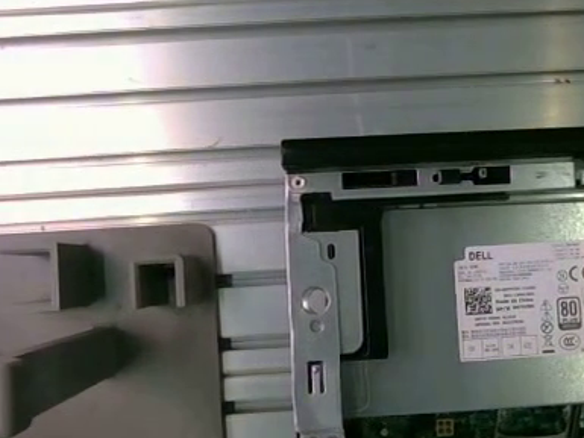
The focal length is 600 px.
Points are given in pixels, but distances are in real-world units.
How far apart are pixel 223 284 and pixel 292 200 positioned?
0.596ft

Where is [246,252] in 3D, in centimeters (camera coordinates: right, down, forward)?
(-2.8, 2.1, 38.6)

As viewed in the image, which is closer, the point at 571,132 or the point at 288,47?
the point at 571,132

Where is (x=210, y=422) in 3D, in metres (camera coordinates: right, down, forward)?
(-0.051, 0.127, 0.374)

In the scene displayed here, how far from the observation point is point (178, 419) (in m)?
0.375

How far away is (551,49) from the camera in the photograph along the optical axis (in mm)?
384

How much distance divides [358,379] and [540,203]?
9.4 cm

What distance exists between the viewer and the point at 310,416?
8.10 inches

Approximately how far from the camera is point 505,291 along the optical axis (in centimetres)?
21.8

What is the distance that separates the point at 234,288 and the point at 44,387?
0.441 ft

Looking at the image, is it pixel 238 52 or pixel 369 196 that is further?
pixel 238 52

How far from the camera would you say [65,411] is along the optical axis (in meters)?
0.378

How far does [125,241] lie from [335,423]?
22.3 centimetres

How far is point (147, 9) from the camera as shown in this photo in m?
0.401

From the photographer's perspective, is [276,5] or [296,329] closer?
[296,329]

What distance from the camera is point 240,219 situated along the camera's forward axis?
0.388 m

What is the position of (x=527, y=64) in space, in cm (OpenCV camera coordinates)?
(15.4, -10.1, 38.4)

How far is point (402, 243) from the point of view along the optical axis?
8.68 inches

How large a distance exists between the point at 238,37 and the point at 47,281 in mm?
196

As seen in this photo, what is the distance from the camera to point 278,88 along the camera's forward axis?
15.45 inches

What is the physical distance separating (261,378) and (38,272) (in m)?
0.154
